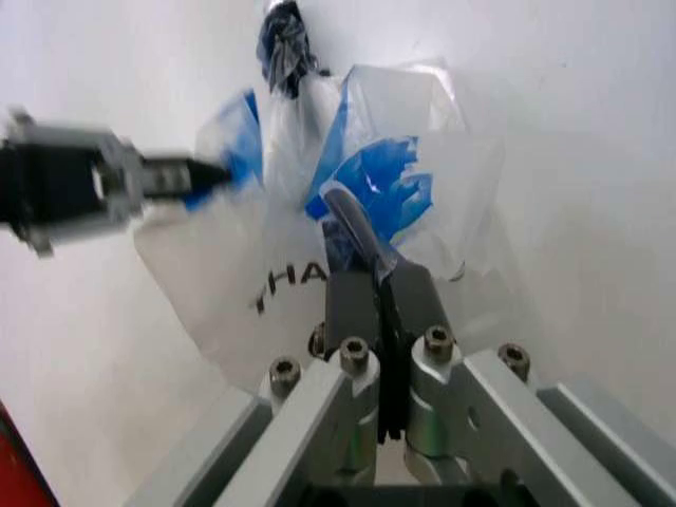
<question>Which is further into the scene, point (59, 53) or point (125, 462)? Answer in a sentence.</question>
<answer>Out of point (59, 53) and point (125, 462), the one further from the camera is point (125, 462).</answer>
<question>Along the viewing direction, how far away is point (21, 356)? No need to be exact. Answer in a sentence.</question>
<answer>Looking through the camera, point (21, 356) is about 24 inches away.</answer>
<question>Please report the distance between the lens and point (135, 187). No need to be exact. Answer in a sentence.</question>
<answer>Point (135, 187) is at a depth of 7 inches.</answer>
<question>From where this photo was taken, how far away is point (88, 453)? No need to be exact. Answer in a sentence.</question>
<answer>The camera sees point (88, 453) at a depth of 25 inches.</answer>
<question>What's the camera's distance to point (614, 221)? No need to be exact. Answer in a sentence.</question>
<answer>The estimated depth of point (614, 221) from the camera is 13 inches.</answer>
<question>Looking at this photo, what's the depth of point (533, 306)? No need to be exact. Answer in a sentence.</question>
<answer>The camera depth at point (533, 306) is 15 inches.</answer>
